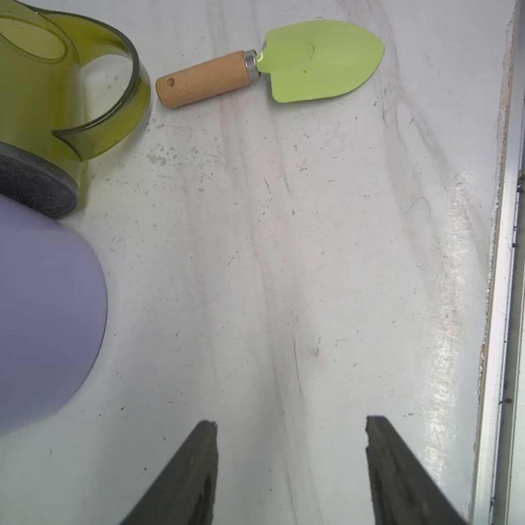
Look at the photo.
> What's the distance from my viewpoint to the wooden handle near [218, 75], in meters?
Around 0.232 m.
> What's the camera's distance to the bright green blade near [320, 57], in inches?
It's 9.2 in away.
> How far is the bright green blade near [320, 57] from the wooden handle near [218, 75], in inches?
Looks like 3.2 in.
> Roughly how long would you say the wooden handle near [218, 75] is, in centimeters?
It's 7.6 cm long.
